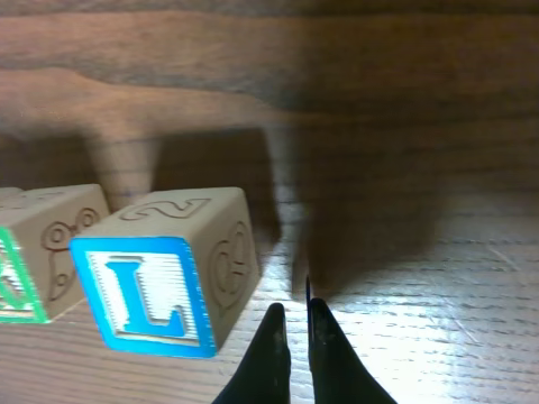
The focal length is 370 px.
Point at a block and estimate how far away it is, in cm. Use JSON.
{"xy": [164, 258], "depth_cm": 7.3}
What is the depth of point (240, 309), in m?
0.09
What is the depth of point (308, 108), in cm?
8.5
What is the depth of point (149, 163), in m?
0.10
